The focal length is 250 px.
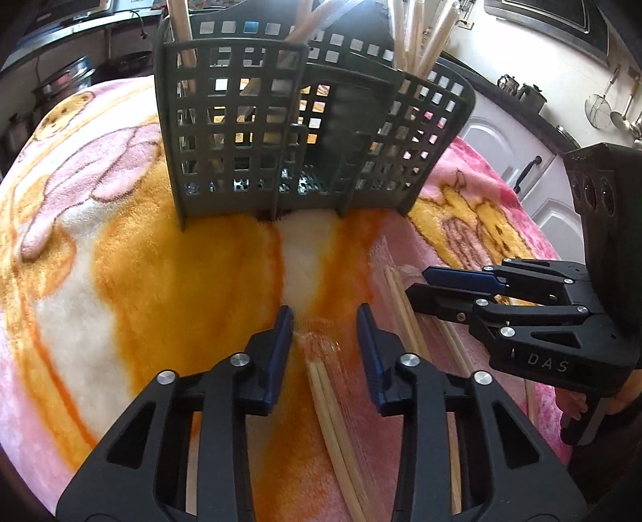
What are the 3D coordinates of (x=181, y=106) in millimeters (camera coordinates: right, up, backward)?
(-61, 66, -81)

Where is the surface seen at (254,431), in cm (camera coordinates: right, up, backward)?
(-2.8, -7.5, -8.4)

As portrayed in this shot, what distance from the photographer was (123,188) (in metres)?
0.137

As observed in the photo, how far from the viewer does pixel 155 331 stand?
0.096 m

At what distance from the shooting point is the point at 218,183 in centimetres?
12.9

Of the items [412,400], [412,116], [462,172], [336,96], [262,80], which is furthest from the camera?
[462,172]

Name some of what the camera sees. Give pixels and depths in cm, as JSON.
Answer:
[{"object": "dark grey slotted utensil caddy", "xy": [280, 137], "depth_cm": 11.3}]

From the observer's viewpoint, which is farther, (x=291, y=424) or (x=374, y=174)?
(x=374, y=174)

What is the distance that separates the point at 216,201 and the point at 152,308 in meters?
0.071

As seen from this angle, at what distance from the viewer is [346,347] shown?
0.118 meters

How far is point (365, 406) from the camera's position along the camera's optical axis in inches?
4.01

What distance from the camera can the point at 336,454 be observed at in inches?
3.30

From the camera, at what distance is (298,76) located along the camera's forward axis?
0.284 feet

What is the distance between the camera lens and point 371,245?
164 millimetres

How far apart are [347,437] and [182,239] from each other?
0.137m

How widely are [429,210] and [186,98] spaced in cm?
20.8

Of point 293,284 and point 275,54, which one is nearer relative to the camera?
point 275,54

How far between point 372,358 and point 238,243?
3.80 inches
